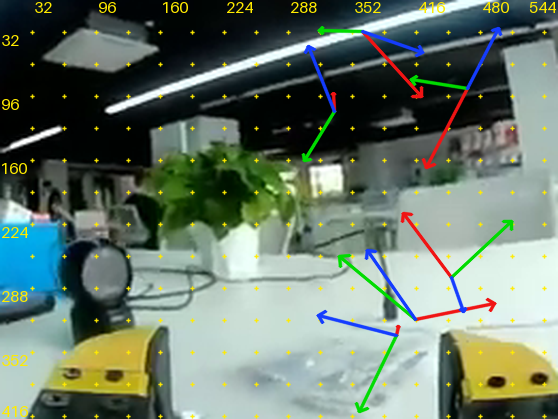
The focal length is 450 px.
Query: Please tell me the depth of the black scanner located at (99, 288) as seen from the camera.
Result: about 0.50 m
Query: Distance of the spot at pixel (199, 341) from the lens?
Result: about 0.54 m
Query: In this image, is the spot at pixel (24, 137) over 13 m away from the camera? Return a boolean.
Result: false
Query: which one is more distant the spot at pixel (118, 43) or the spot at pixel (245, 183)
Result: the spot at pixel (118, 43)
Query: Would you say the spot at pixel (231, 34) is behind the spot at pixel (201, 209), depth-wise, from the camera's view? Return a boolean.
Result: true
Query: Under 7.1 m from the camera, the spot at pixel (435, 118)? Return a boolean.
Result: true
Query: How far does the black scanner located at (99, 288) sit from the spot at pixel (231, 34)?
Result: about 4.03 m
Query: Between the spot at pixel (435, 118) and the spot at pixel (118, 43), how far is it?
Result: about 3.83 m
